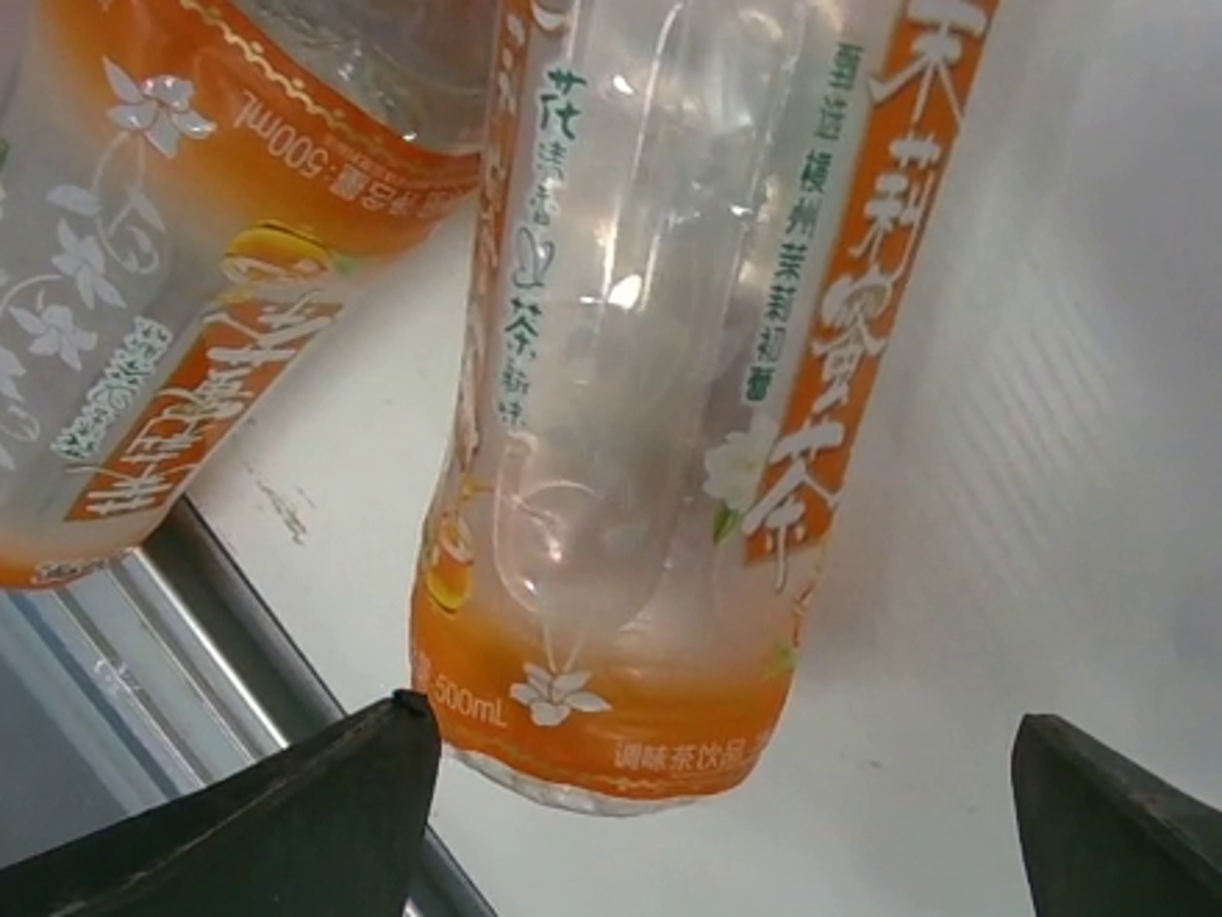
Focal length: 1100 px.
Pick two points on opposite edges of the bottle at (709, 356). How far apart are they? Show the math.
Real size ≈ 5.5 cm
Edge pixels: (471, 322), (872, 380)
Size in pixels = √((872 - 471)² + (380 - 322)²) = 405 px
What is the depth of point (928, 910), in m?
0.227
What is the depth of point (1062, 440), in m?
0.175
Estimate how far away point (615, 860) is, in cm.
26.2
